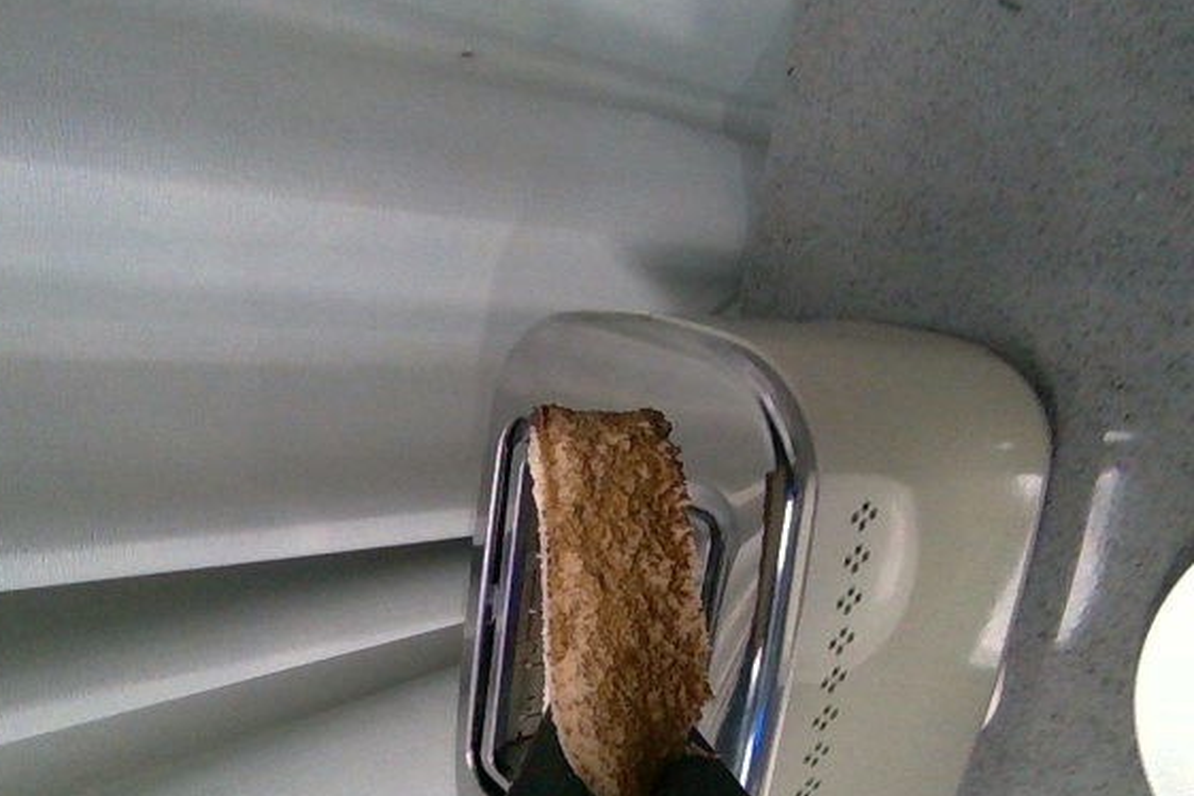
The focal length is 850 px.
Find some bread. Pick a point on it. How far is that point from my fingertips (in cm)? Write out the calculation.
Where the fingertips would meet: at (580, 694), depth ≈ 10.0 cm
Bread: at (624, 626), depth ≈ 8.5 cm
Forward = object depth - fingertip depth = 8.5 - 10.0 = -1.5 cm
Right of the fingertips ≈ 0.3 cm
Down from the fingertips ≈ -1.0 cm
Straight-line distance = √(forward² + right² + down²) = √((-1.5)² + 0.3² + (-1.0)²) = 1.8 cm
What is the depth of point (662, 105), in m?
0.450
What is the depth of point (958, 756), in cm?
35.3
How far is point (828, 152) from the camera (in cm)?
41.3
